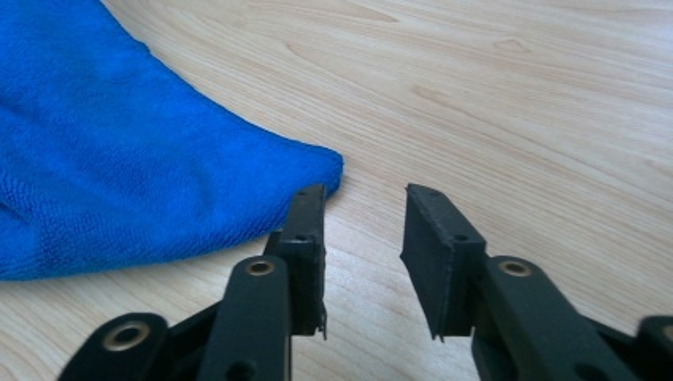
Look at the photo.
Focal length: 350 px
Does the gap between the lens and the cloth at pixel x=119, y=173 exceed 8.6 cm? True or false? True.
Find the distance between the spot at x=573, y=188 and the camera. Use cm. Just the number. 15.8
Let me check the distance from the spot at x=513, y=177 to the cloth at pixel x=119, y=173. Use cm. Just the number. 19.6
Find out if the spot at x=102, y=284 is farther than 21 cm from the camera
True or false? False.
